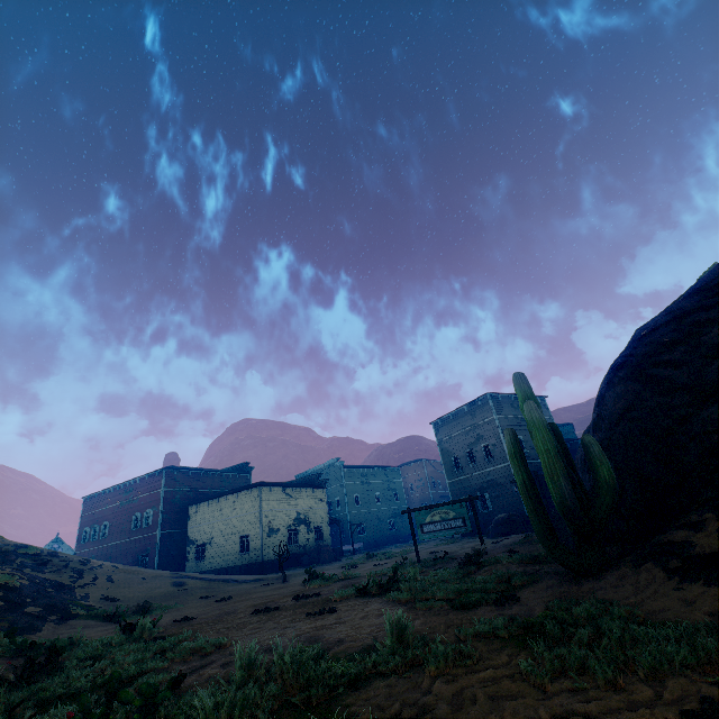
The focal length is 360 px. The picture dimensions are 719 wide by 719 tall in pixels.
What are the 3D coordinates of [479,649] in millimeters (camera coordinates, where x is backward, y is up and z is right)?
(-4191, -3386, 1395)

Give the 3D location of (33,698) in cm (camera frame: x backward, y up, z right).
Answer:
(-518, -488, -470)

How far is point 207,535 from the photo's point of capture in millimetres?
34438

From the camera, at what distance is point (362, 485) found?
178 feet

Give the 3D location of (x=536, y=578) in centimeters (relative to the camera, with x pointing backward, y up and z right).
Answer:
(-722, -439, 355)

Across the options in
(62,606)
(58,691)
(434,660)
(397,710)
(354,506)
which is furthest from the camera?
(354,506)

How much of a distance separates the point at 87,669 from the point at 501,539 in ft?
61.6

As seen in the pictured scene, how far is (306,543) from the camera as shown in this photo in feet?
116

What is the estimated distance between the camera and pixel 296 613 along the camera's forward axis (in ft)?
28.3

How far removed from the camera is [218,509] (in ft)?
114

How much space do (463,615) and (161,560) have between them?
38.2m

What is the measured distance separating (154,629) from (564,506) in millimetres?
10570

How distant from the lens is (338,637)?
5.77 metres

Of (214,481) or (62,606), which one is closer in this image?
(62,606)

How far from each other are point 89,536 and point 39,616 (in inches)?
1464

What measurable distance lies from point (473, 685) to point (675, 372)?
8.30 meters

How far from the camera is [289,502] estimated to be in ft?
116

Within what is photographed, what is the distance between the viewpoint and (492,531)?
2477cm

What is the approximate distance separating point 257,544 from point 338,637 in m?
29.0

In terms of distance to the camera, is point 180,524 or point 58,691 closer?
point 58,691

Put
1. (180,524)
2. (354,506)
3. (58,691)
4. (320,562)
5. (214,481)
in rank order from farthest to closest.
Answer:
(354,506)
(214,481)
(180,524)
(320,562)
(58,691)

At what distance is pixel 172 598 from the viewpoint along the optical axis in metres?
16.9

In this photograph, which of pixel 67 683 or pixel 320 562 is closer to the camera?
pixel 67 683
